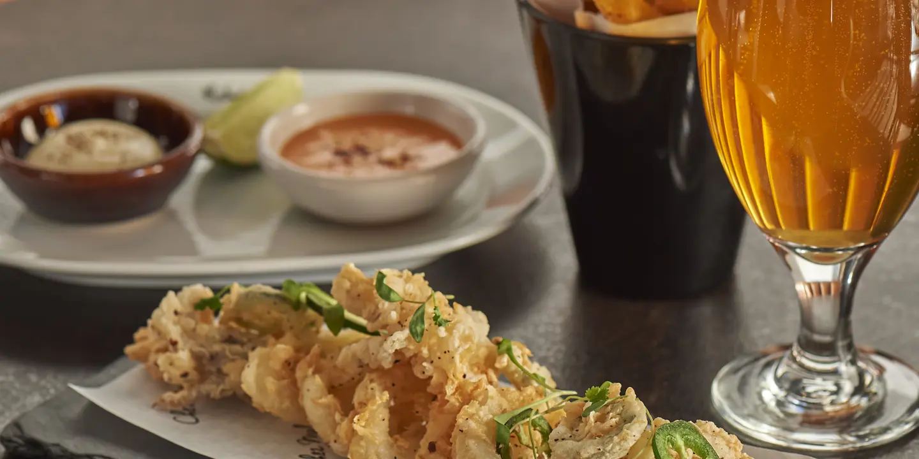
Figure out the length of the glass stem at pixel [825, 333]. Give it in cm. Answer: From one end to the other, the glass stem at pixel [825, 333] is roughly 4.8 centimetres.
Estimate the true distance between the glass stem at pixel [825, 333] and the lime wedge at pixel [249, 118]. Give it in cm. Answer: Measured point to point, the glass stem at pixel [825, 333] and the lime wedge at pixel [249, 118] are 28.0 centimetres apart.
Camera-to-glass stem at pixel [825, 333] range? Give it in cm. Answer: Looking through the camera, the glass stem at pixel [825, 333] is about 49.4 centimetres away.
